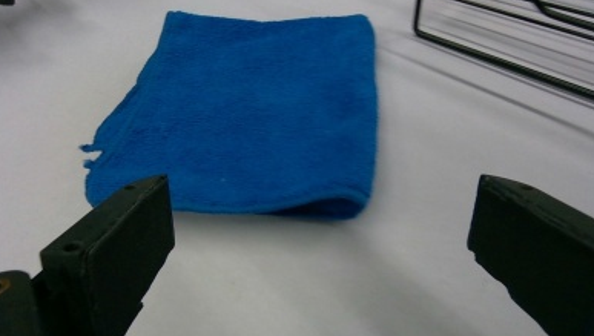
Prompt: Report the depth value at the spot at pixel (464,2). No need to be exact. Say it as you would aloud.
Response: ten inches

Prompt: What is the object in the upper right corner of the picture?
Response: It appears to be part of a black wire rack.

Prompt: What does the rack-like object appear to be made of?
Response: Dark metal wire.

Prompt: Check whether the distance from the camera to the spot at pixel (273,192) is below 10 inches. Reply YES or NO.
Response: YES

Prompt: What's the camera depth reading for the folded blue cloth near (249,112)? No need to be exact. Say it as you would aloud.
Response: eight inches

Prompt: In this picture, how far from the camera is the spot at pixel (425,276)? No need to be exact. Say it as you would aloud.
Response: six inches

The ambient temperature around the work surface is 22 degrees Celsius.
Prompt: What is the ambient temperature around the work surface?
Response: 22 degrees Celsius.

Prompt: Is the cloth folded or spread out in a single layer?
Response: The cloth is folded.

